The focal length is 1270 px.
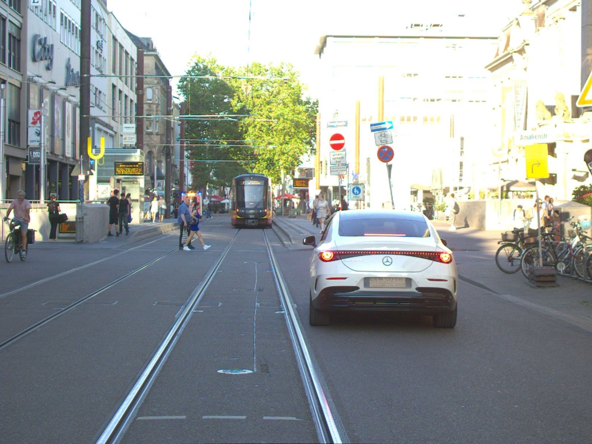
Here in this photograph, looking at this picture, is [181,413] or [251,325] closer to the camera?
[181,413]

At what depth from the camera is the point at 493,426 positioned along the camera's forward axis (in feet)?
29.2

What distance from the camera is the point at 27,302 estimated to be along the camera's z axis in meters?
19.3

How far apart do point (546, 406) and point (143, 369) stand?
3.83 metres

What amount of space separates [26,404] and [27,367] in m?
2.14

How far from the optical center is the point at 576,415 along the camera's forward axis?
9.47 m

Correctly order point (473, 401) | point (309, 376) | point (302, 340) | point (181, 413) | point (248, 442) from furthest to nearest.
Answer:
point (302, 340)
point (309, 376)
point (473, 401)
point (181, 413)
point (248, 442)

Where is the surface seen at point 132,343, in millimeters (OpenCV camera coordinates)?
(-1777, 1311, 13787)

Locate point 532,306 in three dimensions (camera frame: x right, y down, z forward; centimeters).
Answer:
(373, 132, 2002)

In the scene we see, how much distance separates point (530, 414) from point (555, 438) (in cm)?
100

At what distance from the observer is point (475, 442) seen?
826 centimetres

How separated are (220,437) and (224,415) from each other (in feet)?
2.71

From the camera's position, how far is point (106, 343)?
1367cm

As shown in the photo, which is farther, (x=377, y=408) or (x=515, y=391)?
(x=515, y=391)

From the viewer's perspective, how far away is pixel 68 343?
1370 centimetres

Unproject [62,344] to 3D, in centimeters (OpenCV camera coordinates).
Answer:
(-250, 130, 1356)

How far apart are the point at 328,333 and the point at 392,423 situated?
6.15m

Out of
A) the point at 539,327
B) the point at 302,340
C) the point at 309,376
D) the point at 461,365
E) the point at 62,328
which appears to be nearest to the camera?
the point at 309,376

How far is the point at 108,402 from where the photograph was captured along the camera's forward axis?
9.78 m

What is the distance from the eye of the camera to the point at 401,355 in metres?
13.0

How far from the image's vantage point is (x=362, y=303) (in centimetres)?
1457

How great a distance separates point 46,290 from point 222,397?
1237 cm

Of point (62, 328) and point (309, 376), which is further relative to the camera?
point (62, 328)
